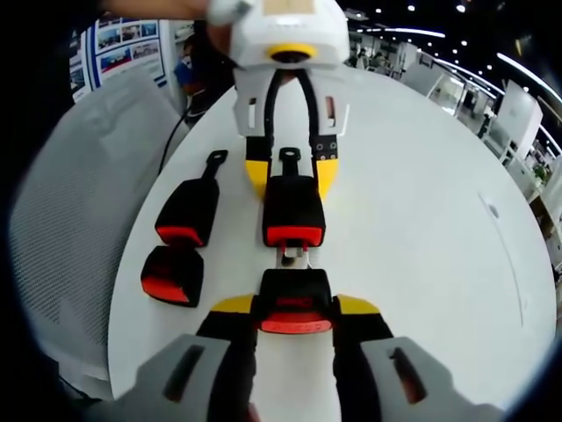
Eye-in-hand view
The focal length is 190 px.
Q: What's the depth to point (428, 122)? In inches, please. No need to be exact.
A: 16 in
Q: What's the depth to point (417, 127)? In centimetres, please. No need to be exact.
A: 37 cm
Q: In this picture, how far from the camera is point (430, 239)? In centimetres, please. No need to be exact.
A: 17 cm
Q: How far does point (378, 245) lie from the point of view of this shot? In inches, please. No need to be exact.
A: 6 in
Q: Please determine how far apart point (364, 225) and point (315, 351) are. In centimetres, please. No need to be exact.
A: 13 cm
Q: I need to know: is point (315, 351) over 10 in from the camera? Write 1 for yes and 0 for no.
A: 0
